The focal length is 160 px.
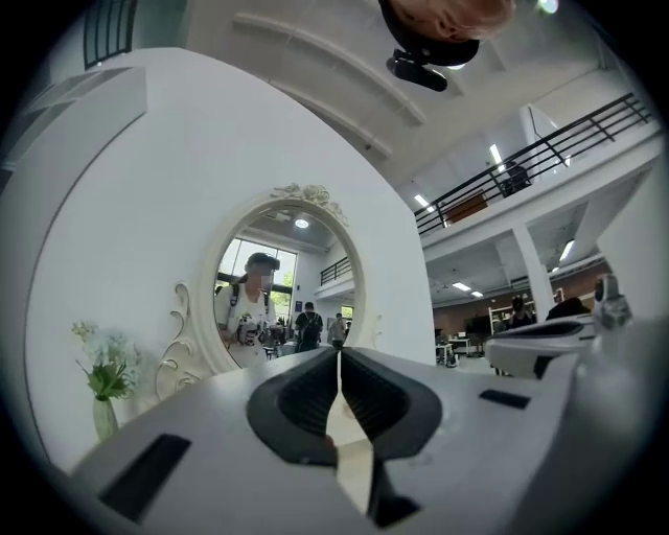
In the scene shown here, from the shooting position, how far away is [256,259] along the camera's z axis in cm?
42.4

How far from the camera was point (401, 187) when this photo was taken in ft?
13.855

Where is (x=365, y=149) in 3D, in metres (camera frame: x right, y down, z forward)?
(0.817, -3.465, 3.876)

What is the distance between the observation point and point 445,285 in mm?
4361

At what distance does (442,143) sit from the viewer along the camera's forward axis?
110.85 inches

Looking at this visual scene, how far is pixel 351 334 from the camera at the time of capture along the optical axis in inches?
20.00

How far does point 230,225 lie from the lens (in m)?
0.367

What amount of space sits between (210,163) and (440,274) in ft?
15.575

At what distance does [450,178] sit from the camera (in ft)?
11.836

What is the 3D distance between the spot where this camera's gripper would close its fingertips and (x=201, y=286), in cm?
36.9

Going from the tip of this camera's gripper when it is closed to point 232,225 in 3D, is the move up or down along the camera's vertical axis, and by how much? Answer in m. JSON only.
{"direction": "up", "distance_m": 0.173}

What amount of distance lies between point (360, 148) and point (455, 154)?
260.8cm

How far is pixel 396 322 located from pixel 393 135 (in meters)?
5.023

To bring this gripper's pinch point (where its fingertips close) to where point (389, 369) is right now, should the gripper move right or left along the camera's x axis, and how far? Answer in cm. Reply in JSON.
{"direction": "right", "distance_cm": 2.0}

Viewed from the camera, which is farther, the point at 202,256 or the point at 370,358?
the point at 202,256

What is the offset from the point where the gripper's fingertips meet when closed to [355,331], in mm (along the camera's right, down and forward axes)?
(56, 157, 401)

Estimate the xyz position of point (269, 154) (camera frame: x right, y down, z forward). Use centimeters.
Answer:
(-26.9, -46.0, 51.5)

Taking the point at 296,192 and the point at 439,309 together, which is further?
the point at 439,309

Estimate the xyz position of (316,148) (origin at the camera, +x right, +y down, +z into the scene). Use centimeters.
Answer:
(-10.8, -63.0, 70.0)

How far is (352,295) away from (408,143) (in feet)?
16.487

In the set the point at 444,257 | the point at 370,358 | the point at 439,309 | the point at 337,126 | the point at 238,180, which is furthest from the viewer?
the point at 439,309

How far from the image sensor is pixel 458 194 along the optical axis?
8.833 feet

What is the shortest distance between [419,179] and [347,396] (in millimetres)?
5211

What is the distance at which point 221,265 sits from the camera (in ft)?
1.135

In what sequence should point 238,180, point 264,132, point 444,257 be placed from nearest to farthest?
point 238,180, point 264,132, point 444,257

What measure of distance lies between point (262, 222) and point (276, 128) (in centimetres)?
55.3

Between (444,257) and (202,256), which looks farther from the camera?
(444,257)
